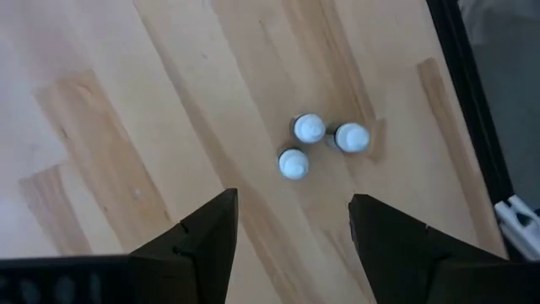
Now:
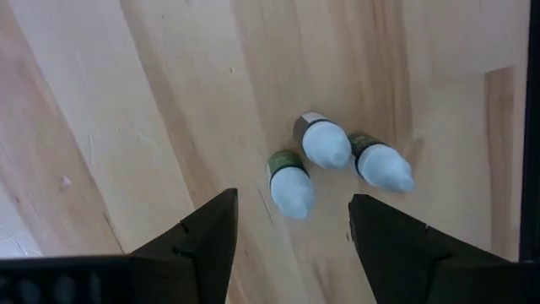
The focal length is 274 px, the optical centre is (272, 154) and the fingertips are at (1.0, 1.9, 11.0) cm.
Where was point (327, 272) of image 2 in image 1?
[339, 238]
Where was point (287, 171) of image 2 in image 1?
[290, 158]
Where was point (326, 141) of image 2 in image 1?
[312, 128]
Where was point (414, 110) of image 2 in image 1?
[372, 99]
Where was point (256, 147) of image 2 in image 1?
[265, 145]
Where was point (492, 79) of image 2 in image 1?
[421, 68]
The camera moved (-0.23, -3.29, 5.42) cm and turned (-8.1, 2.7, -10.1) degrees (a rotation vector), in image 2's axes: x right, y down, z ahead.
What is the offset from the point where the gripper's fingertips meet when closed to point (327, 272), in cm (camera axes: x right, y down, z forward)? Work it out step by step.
Same point in image 1: (339, 238)
Lens distortion: small
With the camera's turn undone = (339, 238) rotated by (8.1, -2.7, 10.1) degrees = (312, 206)
Parallax in y = 206 - 272 = -66 px
Pixels from centre = 206 - 154 = 52 px
Depth = (focal length * move down - pixels from centre * move ahead) / parallax = (274 * (-3.29) - 52 * 5.42) / (-66) = (-901.46 - 281.84) / (-66) = -1183.3 / (-66) = 17.9 cm
Right of the camera = (x - centre x) * depth / focal length = (327 - 272) * 17.9 / 274 = 3.6 cm
Down from the camera = (y - centre y) * depth / focal length = (272 - 154) * 17.9 / 274 = 7.7 cm
Offset = (right, down, depth) - fingertips = (3.6, 7.7, 17.9) - (1.0, 1.9, 11.0) = (2.6, 5.8, 6.9) cm
Would the fingertips close on that exact spot? no
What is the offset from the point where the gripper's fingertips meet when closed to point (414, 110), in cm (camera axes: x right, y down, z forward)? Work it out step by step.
Same point in image 1: (372, 99)
Lens distortion: small
With the camera's turn undone = (372, 99) rotated by (8.1, -2.7, 10.1) degrees = (372, 77)
Parallax in x = 372 - 414 = -42 px
Pixels from centre = 372 - 272 = 100 px
Depth = (focal length * move right - pixels from centre * move ahead) / parallax = (274 * (-0.23) - 100 * 5.42) / (-42) = (-63.02 - 542) / (-42) = -605.02 / (-42) = 14.4 cm
Right of the camera = (x - centre x) * depth / focal length = (414 - 272) * 14.4 / 274 = 7.5 cm
Down from the camera = (y - centre y) * depth / focal length = (110 - 154) * 14.4 / 274 = -2.3 cm
Offset = (right, down, depth) - fingertips = (7.5, -2.3, 14.4) - (1.0, 1.9, 11.0) = (6.5, -4.2, 3.4) cm
Would the fingertips close on that exact spot? no
